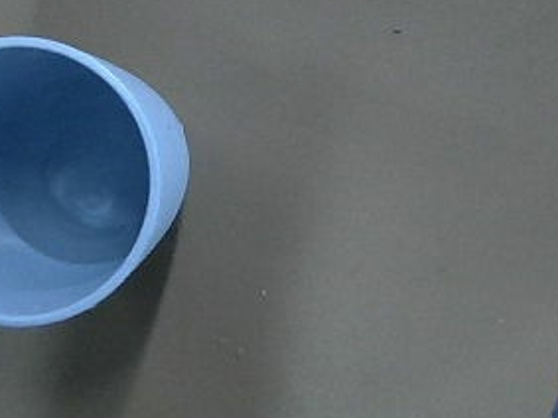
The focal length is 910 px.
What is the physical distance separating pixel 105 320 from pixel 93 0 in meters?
0.124

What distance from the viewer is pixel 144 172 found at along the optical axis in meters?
0.346

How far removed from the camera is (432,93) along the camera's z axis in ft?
1.111

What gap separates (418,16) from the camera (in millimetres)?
336

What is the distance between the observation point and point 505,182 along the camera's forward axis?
34.0 centimetres

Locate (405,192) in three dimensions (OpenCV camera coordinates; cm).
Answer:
(4.8, -0.6, 34.4)

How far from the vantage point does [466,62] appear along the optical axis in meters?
0.336

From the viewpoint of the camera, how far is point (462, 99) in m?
0.338

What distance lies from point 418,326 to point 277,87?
105mm

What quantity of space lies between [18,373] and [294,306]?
4.42 inches

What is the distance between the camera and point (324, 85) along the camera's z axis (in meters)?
0.342

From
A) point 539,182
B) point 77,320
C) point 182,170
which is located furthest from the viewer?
point 77,320

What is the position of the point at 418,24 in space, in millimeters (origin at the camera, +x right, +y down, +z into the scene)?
(52, -69, 336)

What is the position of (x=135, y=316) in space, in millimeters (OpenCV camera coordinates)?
(-56, 42, 359)

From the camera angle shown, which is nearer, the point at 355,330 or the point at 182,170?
the point at 182,170

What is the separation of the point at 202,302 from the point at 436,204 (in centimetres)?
9.8

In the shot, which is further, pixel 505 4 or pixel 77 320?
pixel 77 320

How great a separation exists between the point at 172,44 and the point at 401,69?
87 mm

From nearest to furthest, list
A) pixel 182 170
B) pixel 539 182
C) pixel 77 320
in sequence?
pixel 182 170, pixel 539 182, pixel 77 320

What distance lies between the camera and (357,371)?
353 mm

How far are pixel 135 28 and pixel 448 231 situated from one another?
142mm

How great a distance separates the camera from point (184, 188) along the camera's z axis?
33.4 cm

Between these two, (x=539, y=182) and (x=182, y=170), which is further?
(x=539, y=182)
